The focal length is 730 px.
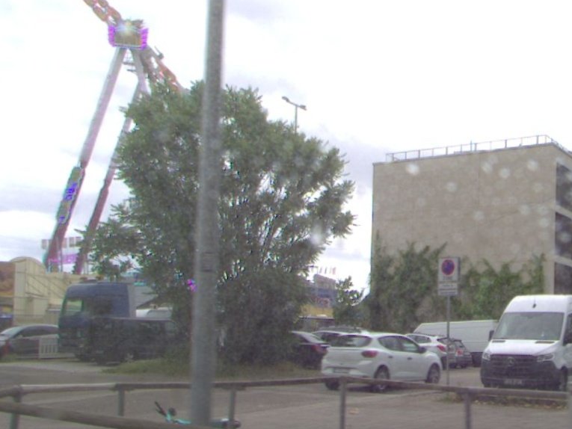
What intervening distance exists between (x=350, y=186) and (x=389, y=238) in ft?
97.6

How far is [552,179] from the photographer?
1866 inches

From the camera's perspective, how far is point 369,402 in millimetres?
15392

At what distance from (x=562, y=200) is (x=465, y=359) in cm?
1835

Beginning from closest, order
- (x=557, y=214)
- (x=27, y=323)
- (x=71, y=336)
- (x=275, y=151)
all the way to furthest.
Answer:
1. (x=275, y=151)
2. (x=71, y=336)
3. (x=27, y=323)
4. (x=557, y=214)

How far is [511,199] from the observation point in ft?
161

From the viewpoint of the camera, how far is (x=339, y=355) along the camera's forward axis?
18551 millimetres

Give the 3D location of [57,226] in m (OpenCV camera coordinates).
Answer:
(-22.58, 1.42, 80.09)

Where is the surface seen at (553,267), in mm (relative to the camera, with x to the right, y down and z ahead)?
(17741, 3195, 46732)

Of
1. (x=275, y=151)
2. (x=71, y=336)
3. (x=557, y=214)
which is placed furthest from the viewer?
(x=557, y=214)

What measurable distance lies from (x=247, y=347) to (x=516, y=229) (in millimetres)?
28343

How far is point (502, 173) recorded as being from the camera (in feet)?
163

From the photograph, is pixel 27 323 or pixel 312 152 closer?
pixel 312 152

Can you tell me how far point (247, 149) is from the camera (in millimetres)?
23264

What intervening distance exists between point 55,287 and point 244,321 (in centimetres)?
2542

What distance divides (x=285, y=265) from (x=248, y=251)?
2.74 meters

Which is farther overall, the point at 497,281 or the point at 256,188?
the point at 497,281

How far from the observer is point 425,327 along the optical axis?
43212 millimetres

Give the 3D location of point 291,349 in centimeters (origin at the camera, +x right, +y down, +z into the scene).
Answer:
(22, 487, 2772)

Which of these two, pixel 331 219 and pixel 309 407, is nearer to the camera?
pixel 309 407

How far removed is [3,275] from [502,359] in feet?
108

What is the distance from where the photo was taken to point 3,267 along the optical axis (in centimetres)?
4290

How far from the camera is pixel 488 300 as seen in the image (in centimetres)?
4299
